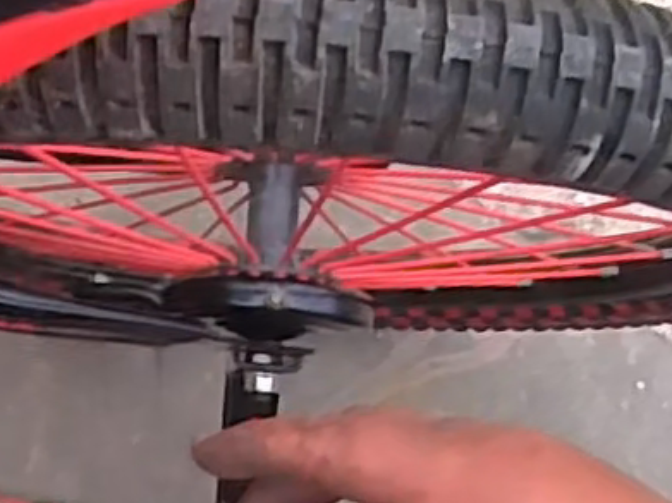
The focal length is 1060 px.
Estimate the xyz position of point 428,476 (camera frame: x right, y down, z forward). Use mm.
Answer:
(23, 56, 261)

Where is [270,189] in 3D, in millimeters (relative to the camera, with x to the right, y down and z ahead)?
(-30, -28, 490)

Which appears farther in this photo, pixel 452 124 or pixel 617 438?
pixel 617 438

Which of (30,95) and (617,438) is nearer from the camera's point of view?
(30,95)

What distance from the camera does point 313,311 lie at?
0.47 meters

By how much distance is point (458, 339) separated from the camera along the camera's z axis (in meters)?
0.76

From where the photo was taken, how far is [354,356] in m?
0.76

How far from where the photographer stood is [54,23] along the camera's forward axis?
0.669ft

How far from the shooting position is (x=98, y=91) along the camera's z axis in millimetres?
260

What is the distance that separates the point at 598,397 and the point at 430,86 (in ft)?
1.88

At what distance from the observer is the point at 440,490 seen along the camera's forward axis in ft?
0.85

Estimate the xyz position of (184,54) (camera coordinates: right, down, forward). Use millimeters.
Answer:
(-36, -47, 255)

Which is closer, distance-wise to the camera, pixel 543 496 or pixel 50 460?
pixel 543 496

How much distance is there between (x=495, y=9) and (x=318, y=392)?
0.51 meters

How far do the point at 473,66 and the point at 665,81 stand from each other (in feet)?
0.18

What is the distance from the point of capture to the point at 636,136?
0.28 metres

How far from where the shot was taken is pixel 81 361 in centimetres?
71.8

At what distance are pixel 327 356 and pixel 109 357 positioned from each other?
15.5 centimetres

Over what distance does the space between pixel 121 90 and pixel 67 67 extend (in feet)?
0.05

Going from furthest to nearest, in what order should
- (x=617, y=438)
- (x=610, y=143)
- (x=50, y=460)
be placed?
(x=617, y=438) > (x=50, y=460) > (x=610, y=143)

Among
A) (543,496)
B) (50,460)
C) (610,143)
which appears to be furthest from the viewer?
(50,460)

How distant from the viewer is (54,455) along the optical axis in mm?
713

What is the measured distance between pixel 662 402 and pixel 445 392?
0.17m
